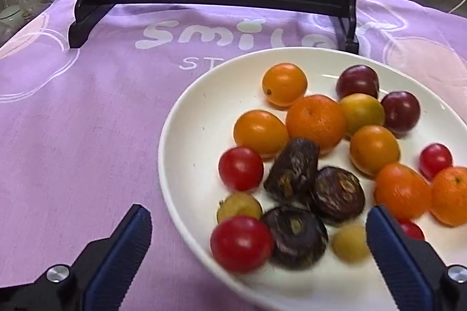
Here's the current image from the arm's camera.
Tell me the distance from the viewpoint to the white plate located at (333, 293). [centimetres]

16.3 cm

How far should the jaws open to grab the tomato located at (241, 239)? [centimetres]

3.1 cm

In this picture, how far from the camera is the small orange located at (456, 186)? [centimetres]

18.7 cm

